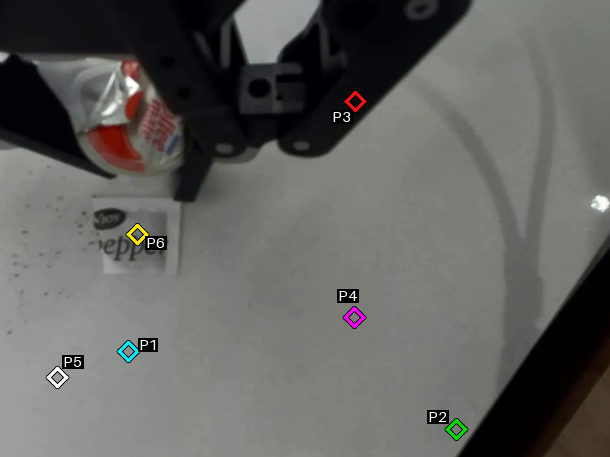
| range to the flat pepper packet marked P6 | 16.2 centimeters. |
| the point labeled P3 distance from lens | 10.8 centimeters. |
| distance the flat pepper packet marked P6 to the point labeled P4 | 7.8 centimeters. |
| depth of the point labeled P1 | 15.6 centimeters. |
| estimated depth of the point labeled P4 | 17.1 centimeters. |
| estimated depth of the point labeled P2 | 17.1 centimeters. |
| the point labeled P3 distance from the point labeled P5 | 12.3 centimeters. |
